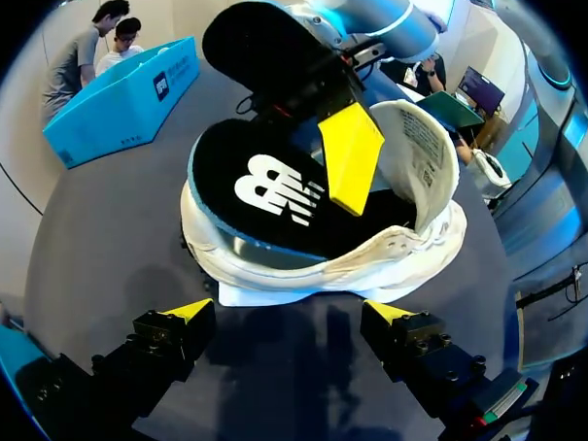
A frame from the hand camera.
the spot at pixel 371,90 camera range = 18 inches.
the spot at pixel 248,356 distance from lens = 6 inches.
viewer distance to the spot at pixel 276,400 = 5 inches.
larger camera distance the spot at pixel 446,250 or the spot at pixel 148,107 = The spot at pixel 148,107.
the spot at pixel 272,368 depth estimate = 6 inches.
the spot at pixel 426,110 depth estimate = 30 inches.
